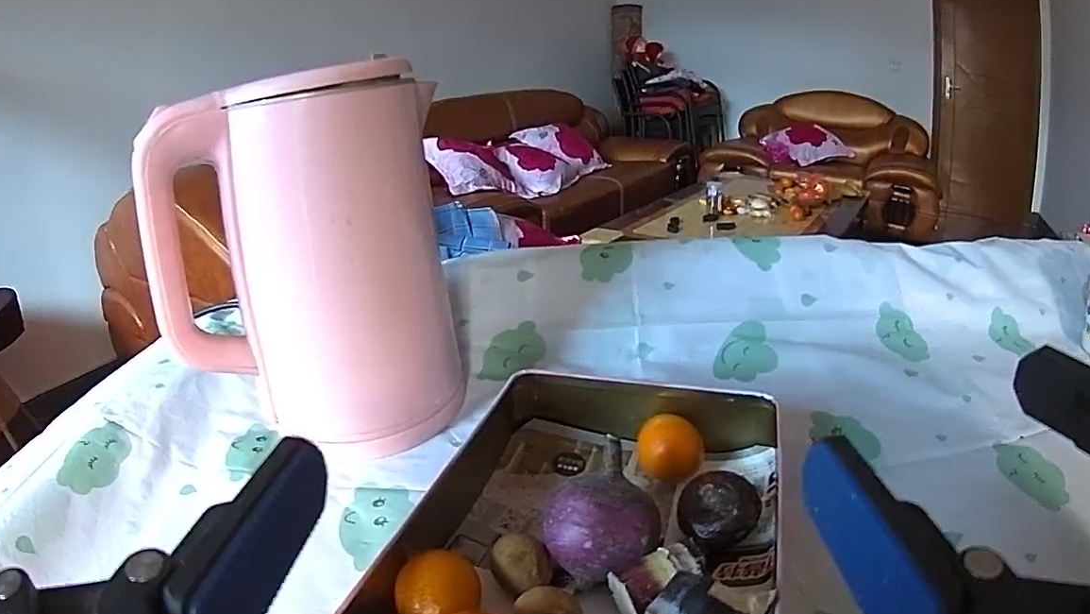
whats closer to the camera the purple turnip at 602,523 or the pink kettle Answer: The purple turnip at 602,523 and the pink kettle differ in depth, and the closer of them is the purple turnip.
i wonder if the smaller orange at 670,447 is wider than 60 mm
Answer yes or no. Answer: no
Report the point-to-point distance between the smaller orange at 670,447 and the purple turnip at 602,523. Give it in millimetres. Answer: In the real scene, the smaller orange at 670,447 and the purple turnip at 602,523 are separated by 78 mm, point to point.
